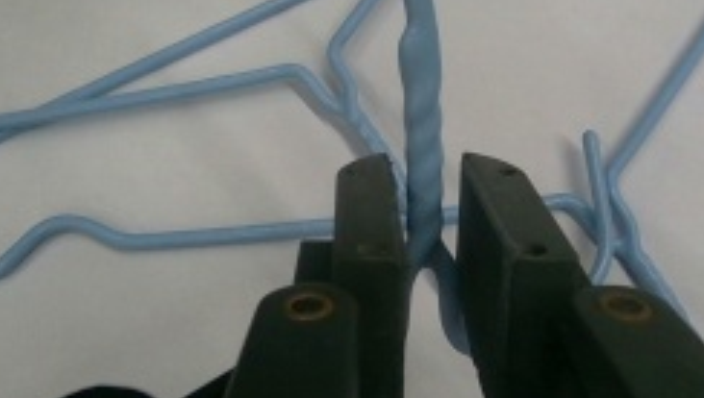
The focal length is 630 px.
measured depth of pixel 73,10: 19.9cm
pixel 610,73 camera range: 19.1cm
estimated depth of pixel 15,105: 19.1cm
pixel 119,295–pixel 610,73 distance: 15.9cm
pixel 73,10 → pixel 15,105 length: 3.5cm
